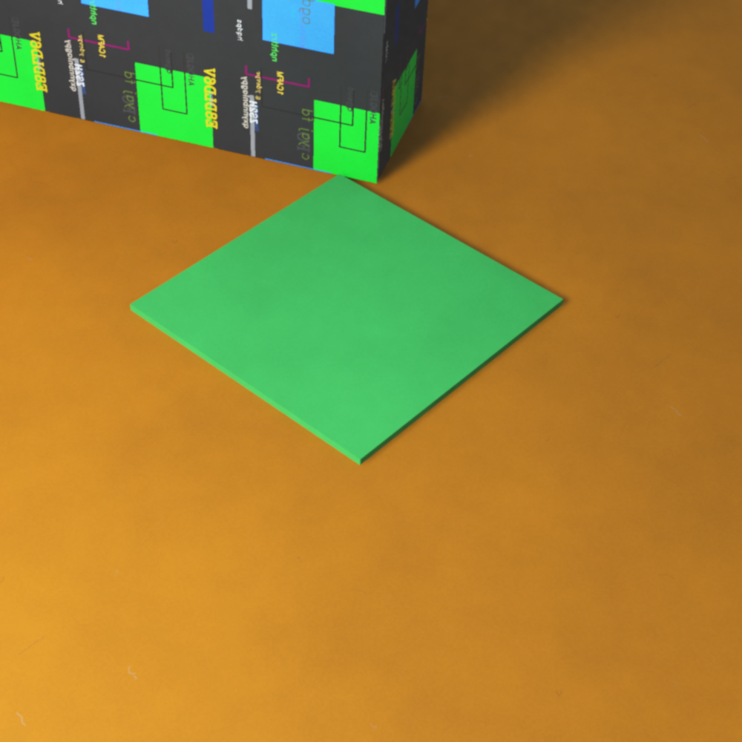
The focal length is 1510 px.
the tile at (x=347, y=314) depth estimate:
515 millimetres.
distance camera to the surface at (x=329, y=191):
566 millimetres.
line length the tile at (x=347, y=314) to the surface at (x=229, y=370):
48 millimetres.
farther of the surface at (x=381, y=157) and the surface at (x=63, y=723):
The surface at (x=381, y=157).
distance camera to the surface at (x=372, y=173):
572 millimetres.
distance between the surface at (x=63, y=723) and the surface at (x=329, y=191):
242 millimetres.
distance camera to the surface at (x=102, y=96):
587 millimetres.
